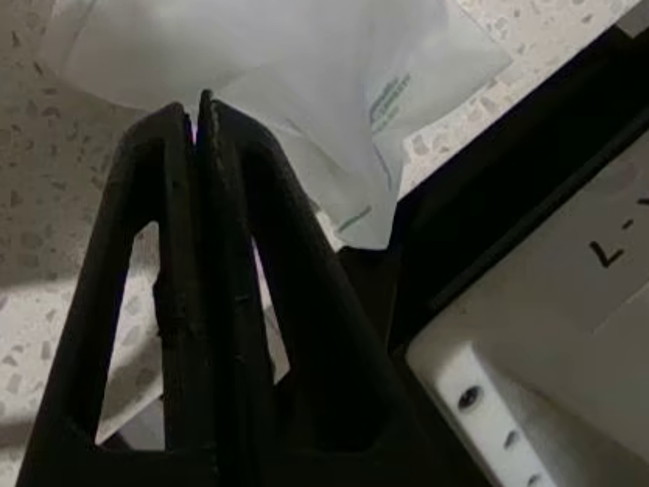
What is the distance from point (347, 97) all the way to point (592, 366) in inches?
7.60

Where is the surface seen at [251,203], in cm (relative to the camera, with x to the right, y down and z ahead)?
(-0.9, -0.5, 11.3)

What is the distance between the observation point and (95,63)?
166mm

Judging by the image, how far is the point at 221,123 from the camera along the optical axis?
0.119 meters

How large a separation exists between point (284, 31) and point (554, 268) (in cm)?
22.6

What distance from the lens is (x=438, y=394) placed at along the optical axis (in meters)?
0.383

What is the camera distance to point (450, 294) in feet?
1.284

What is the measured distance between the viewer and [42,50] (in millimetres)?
177

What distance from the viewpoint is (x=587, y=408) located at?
1.101ft

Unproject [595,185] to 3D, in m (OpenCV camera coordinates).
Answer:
(0.094, -0.022, 0.395)

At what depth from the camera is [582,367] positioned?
0.347 m

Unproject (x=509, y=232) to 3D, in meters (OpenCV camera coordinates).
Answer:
(0.064, -0.005, 0.397)

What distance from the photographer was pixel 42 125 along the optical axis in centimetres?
18.5

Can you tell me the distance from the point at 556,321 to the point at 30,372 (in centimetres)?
20.7

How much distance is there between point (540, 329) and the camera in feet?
1.196
